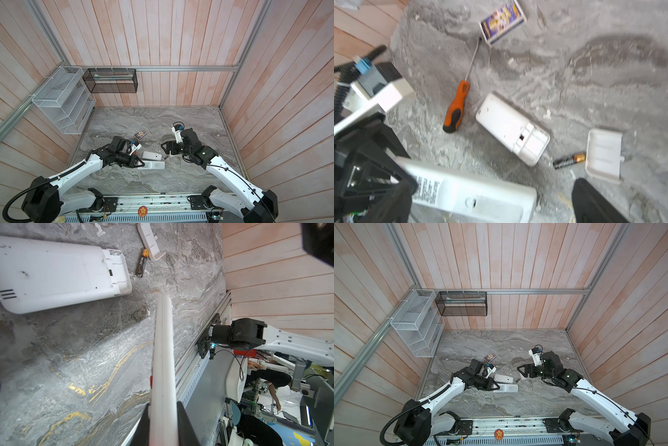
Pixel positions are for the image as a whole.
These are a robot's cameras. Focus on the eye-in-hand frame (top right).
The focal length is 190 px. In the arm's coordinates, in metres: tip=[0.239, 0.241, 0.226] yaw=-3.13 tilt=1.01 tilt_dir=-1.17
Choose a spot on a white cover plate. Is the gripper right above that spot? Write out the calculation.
White cover plate: pixel (605, 155)
Where the gripper would land: (566, 180)
Error right in the picture ≈ 0.053 m
Error up in the picture ≈ 0.028 m
Picture right, in the arm's axes = (cos(yaw), sin(yaw)) = (cos(-3.13), sin(-3.13)) = (-1.000, -0.012)
Picture up, in the arm's axes = (-sin(yaw), cos(yaw)) = (0.012, -1.000)
Move = error right × picture right + error up × picture up = 0.053 × (-1.000, -0.012) + 0.028 × (0.012, -1.000) = (-0.053, -0.029) m
New position = tip + move = (0.239, 0.241) + (-0.053, -0.029) = (0.186, 0.212) m
Distance to move = √((-0.053)² + (-0.029)²) = 0.060 m
Lined up (within 0.02 m)? 0.060 ≥ 0.02, so no
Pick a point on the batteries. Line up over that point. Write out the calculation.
Batteries: pixel (569, 160)
Where the gripper would land: (566, 180)
Error right in the picture ≈ 0.010 m
Error up in the picture ≈ 0.025 m
Picture right, in the arm's axes = (cos(yaw), sin(yaw)) = (cos(-3.13), sin(-3.13)) = (-1.000, -0.012)
Picture up, in the arm's axes = (-sin(yaw), cos(yaw)) = (0.012, -1.000)
Move = error right × picture right + error up × picture up = 0.010 × (-1.000, -0.012) + 0.025 × (0.012, -1.000) = (-0.010, -0.025) m
New position = tip + move = (0.239, 0.241) + (-0.010, -0.025) = (0.229, 0.216) m
Distance to move = √((-0.010)² + (-0.025)²) = 0.027 m
Lined up before moving (within 0.02 m)? 0.027 ≥ 0.02, so no
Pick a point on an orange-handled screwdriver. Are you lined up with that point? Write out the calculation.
Orange-handled screwdriver: pixel (455, 110)
Where the gripper would land: (566, 180)
Error right in the picture ≈ -0.177 m
Error up in the picture ≈ 0.115 m
Picture right, in the arm's axes = (cos(yaw), sin(yaw)) = (cos(-3.13), sin(-3.13)) = (-1.000, -0.012)
Picture up, in the arm's axes = (-sin(yaw), cos(yaw)) = (0.012, -1.000)
Move = error right × picture right + error up × picture up = -0.177 × (-1.000, -0.012) + 0.115 × (0.012, -1.000) = (0.178, -0.113) m
New position = tip + move = (0.239, 0.241) + (0.178, -0.113) = (0.417, 0.128) m
Distance to move = √(0.178² + (-0.113)²) = 0.211 m
Lined up (within 0.02 m)? 0.211 ≥ 0.02, so no
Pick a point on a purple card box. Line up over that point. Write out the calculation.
Purple card box: pixel (502, 19)
Where the gripper would land: (566, 180)
Error right in the picture ≈ -0.070 m
Error up in the picture ≈ 0.274 m
Picture right, in the arm's axes = (cos(yaw), sin(yaw)) = (cos(-3.13), sin(-3.13)) = (-1.000, -0.012)
Picture up, in the arm's axes = (-sin(yaw), cos(yaw)) = (0.012, -1.000)
Move = error right × picture right + error up × picture up = -0.070 × (-1.000, -0.012) + 0.274 × (0.012, -1.000) = (0.073, -0.273) m
New position = tip + move = (0.239, 0.241) + (0.073, -0.273) = (0.312, -0.032) m
Distance to move = √(0.073² + (-0.273)²) = 0.283 m
Lined up before moving (within 0.02 m)? 0.283 ≥ 0.02, so no
